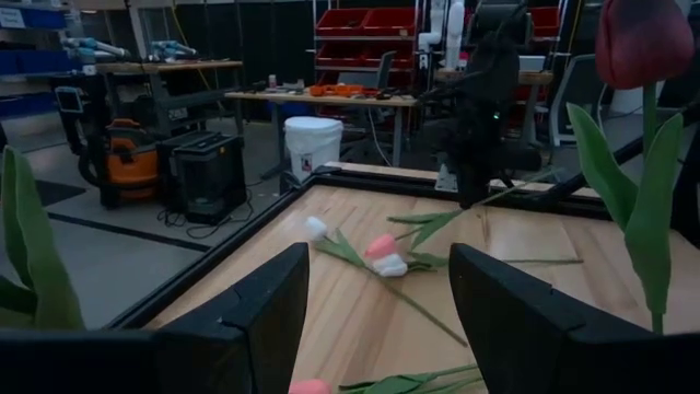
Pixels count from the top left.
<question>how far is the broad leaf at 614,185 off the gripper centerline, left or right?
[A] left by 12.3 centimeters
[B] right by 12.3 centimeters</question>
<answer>B</answer>
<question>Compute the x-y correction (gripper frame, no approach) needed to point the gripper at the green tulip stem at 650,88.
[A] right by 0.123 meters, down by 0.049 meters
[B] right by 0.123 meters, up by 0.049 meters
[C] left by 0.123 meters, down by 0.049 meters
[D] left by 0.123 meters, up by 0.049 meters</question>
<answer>B</answer>
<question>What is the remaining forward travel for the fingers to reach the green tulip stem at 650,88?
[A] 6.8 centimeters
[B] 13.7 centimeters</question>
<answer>A</answer>
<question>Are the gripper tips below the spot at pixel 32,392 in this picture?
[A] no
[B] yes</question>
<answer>A</answer>
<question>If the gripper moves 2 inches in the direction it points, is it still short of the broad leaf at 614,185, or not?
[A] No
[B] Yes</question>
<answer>B</answer>
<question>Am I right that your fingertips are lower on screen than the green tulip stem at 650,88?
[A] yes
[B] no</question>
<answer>A</answer>
